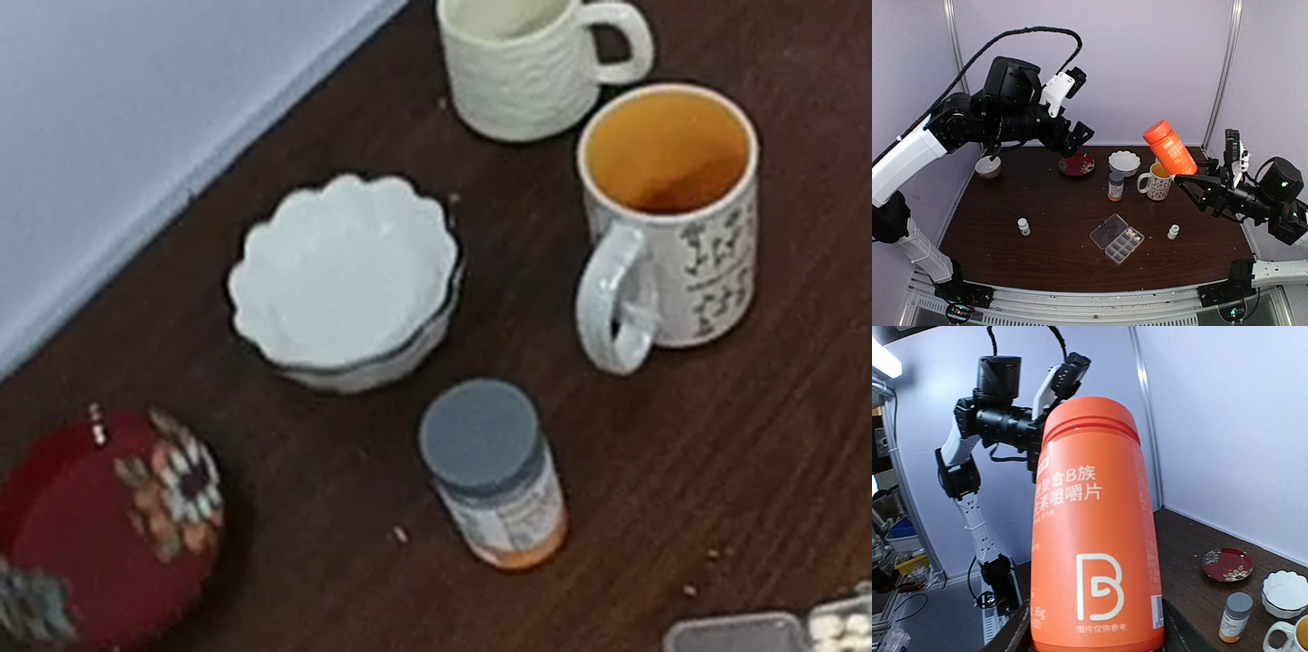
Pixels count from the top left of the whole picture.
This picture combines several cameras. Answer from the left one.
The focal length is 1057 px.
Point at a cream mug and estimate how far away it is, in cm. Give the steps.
Location: (519, 42)
Edge pixels: (443, 59), (647, 24)
Apparent size = sqrt((647 - 443)^2 + (59 - 24)^2) = 207 px
Physical size ≈ 13.0 cm
Depth = focal length * physical size / apparent size = 1057 * 13.0 / 207 = 66.4 cm
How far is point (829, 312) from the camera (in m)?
0.541
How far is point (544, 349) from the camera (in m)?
0.579
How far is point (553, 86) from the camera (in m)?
0.652
